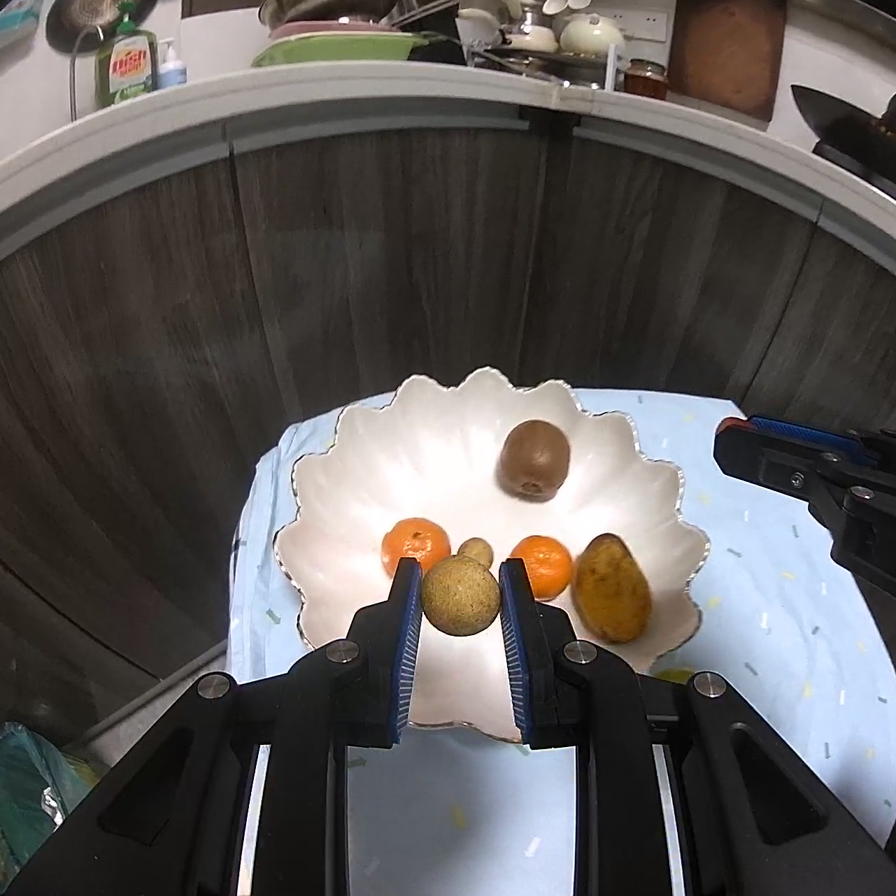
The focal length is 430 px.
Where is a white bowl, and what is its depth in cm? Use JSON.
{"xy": [424, 455], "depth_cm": 35.4}
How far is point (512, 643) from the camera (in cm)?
8.9
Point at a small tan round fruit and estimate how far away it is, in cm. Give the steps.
Position in the image: (459, 587)
Opposite edges: (431, 568), (488, 625)
Size in pixels = √((488 - 431)² + (625 - 568)²) = 81 px
Physical size ≈ 2.2 cm
Distance from the camera = focal length · physical size / size in pixels = 430 · 2.2 / 81 = 11.7 cm
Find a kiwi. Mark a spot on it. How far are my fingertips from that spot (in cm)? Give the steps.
Where the fingertips would meet: at (458, 575), depth ≈ 13.1 cm
Kiwi: at (533, 468), depth ≈ 32.2 cm
Ahead = object depth - fingertip depth = 32.2 - 13.1 = 19.1 cm
Right of the fingertips ≈ 5.6 cm
Down from the fingertips ≈ -3.1 cm
Distance = √(ahead² + right² + down²) = √(19.1² + 5.6² + (-3.1)²) = 20.1 cm
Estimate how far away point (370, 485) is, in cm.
32.6
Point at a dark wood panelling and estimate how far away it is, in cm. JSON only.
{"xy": [665, 272], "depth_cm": 48.0}
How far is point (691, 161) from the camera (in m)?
0.364
